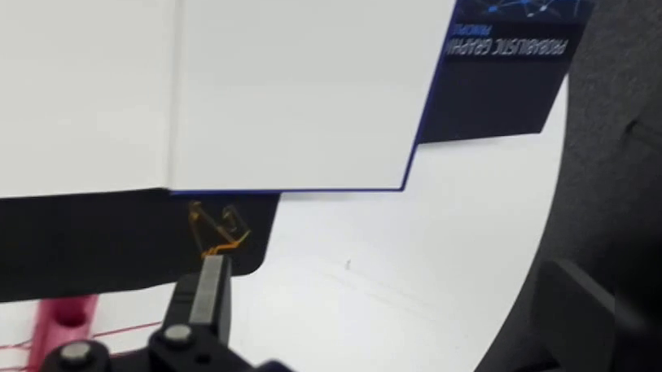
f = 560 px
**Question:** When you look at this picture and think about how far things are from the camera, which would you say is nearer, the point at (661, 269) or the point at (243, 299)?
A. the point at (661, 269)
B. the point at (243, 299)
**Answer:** B

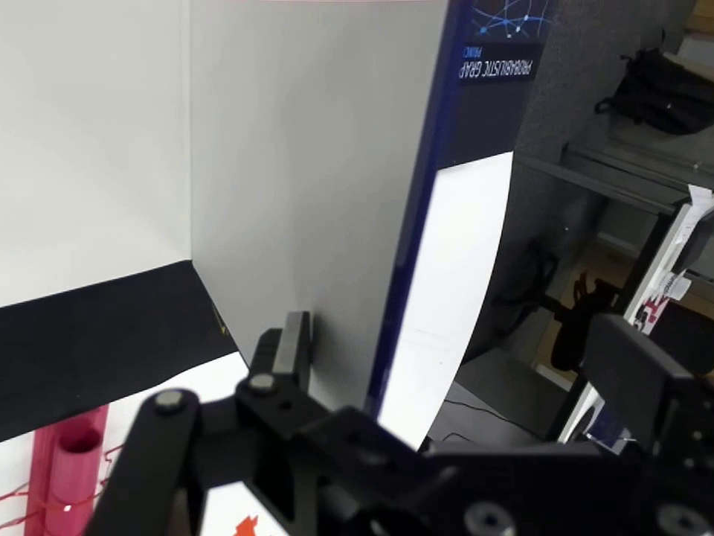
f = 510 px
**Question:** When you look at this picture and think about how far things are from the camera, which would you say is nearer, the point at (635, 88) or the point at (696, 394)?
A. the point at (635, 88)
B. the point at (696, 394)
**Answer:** B

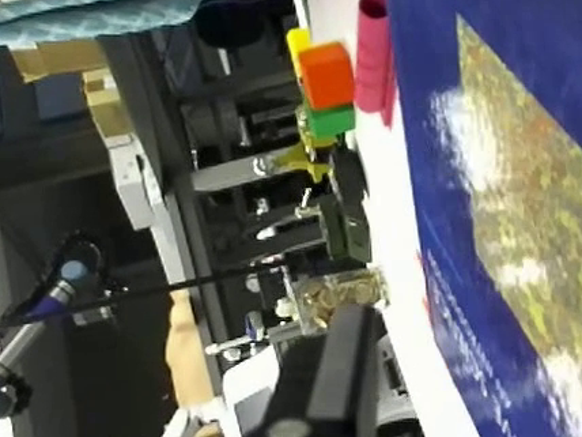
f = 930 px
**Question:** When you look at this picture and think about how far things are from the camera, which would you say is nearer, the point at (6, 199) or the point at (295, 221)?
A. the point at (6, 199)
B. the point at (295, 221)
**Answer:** B

